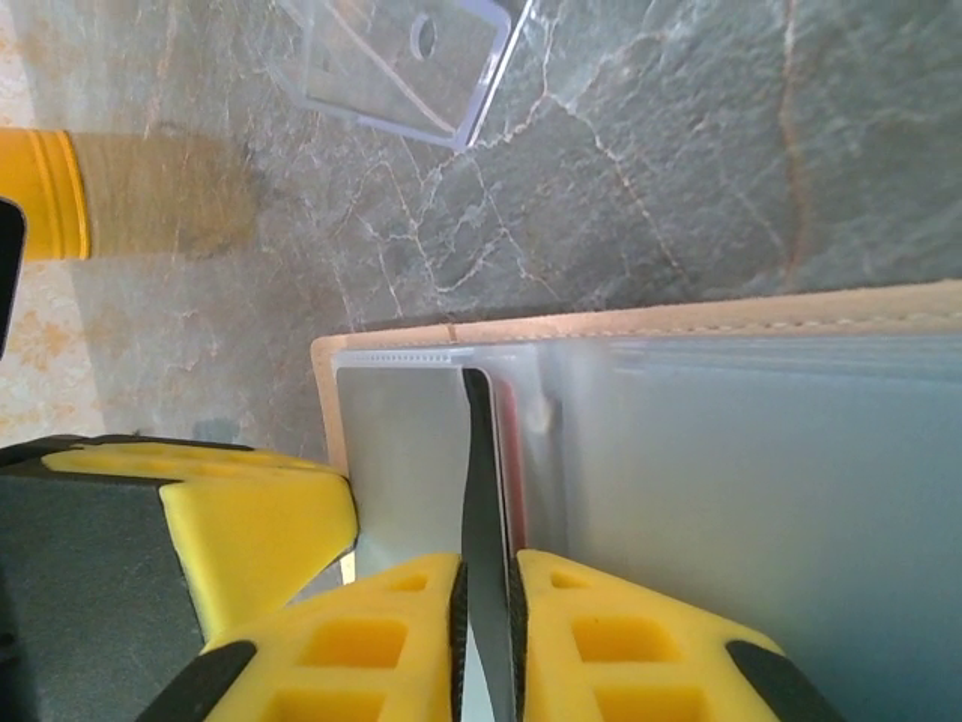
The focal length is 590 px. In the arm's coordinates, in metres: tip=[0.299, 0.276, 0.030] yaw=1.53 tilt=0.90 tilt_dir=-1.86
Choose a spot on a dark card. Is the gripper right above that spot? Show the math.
Dark card: pixel (477, 453)
Going straight down, the gripper lands at: (538, 552)
Offset right in the image ≈ -0.014 m
Offset up in the image ≈ 0.014 m
Image right, in the arm's axes = (cos(yaw), sin(yaw)) = (cos(1.53), sin(1.53)) = (0.041, 0.999)
Image up, in the arm's axes = (-sin(yaw), cos(yaw)) = (-0.999, 0.041)
Move = offset right · image right + offset up · image up = -0.014 · (0.041, 0.999) + 0.014 · (-0.999, 0.041) = (-0.015, -0.013) m
Goal = tip + move = (0.299, 0.276) + (-0.015, -0.013) = (0.284, 0.263) m
Distance to move = √((-0.015)² + (-0.013)²) = 0.01985 m
Lined up (within 0.02 m)? 0.01985 < 0.02, so yes
